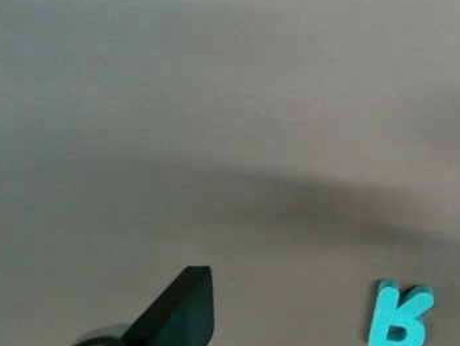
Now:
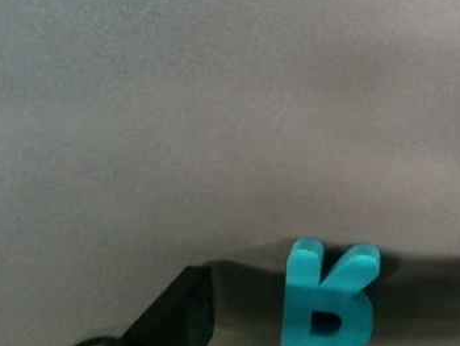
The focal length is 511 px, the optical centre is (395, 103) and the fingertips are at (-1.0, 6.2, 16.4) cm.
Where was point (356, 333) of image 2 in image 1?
[416, 339]
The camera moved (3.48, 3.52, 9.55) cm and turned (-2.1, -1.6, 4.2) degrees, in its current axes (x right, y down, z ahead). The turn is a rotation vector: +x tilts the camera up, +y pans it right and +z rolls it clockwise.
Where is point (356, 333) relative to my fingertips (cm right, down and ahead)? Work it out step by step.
In image 1: (416, 339)
Lens distortion: small
Without the rotation = (416, 339) rotated by (2.1, 1.6, -4.2) degrees = (446, 314)
Shift in x = 446 - 356 = 90 px
Pixels from centre = 446 - 395 = 51 px
Depth = (focal length × move right - pixels from centre × move ahead) / shift = (511 × 3.48 - 51 × 9.55) / 90 = (1778.28 - 487.05) / 90 = 1291.23 / 90 = 14.3 cm
Right of the camera = (x - centre x) × depth / focal length = (356 - 395) × 14.3 / 511 = -1.1 cm
Down from the camera = (y - centre y) × depth / focal length = (333 - 103) × 14.3 / 511 = 6.4 cm
Offset = (right, down, depth) - fingertips = (-1.1, 6.4, 14.3) - (-1.0, 6.2, 16.4) = (-0.1, 0.2, -2.1) cm
Between the fingers? yes
